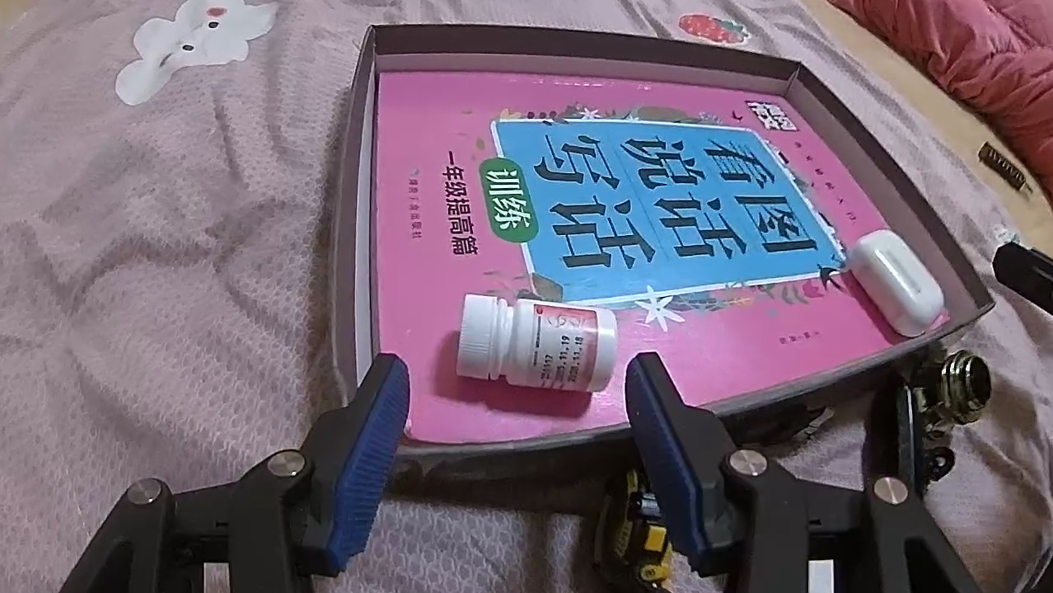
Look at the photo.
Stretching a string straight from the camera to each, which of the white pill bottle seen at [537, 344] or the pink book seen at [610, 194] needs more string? the pink book
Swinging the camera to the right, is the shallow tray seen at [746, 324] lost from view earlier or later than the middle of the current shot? later
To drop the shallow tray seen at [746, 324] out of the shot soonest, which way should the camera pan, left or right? left
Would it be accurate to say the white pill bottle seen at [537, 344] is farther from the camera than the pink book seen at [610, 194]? no
